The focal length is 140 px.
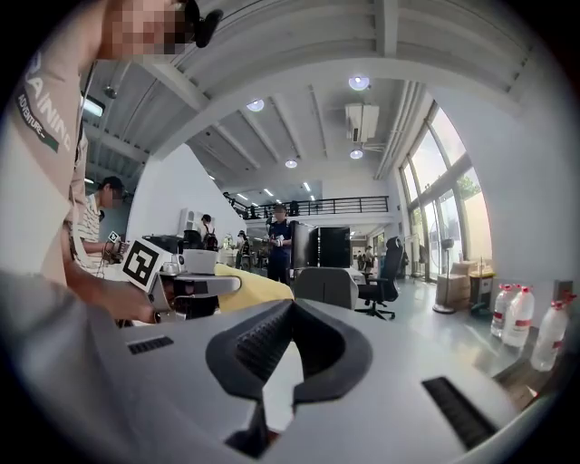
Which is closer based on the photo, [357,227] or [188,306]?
[188,306]

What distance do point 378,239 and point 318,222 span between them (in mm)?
2934

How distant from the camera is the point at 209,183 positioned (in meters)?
3.682

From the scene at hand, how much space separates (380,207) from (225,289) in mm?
6715

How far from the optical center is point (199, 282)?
18.3 cm

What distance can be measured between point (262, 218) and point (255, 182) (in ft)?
6.884

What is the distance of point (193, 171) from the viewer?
122.38 inches

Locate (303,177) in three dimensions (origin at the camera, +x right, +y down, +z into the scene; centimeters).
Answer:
(47.1, -278.1, 640.7)

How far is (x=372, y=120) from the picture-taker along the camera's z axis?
127.68 inches

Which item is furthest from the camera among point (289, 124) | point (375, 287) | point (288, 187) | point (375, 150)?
point (288, 187)

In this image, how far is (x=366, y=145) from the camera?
14.631ft

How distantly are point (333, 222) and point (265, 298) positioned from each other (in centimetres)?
581.7

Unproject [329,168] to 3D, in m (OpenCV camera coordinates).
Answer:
(1.739, -3.189, 6.144)

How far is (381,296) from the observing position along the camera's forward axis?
137.7 centimetres

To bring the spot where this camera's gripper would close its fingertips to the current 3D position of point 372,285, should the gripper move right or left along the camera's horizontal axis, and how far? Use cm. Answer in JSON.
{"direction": "right", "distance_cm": 108.5}

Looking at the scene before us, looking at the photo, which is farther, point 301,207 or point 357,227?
point 301,207

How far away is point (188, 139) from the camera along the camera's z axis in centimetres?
137.4

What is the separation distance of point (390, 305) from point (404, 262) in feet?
9.944

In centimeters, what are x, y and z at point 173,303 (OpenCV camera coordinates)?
(-19.3, 11.2, 16.4)

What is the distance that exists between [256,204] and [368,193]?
18.648ft

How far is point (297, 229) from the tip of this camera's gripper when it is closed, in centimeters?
120.5

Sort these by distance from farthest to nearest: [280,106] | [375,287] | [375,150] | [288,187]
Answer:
[288,187] > [375,150] > [280,106] > [375,287]

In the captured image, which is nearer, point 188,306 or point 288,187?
point 188,306

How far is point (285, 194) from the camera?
6.891 meters

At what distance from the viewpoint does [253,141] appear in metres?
5.497

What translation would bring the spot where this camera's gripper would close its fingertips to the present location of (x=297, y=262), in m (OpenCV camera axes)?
(0.046, 0.215, 1.157)

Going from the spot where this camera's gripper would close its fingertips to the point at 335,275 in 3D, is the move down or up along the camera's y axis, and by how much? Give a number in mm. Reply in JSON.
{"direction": "down", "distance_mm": 206}
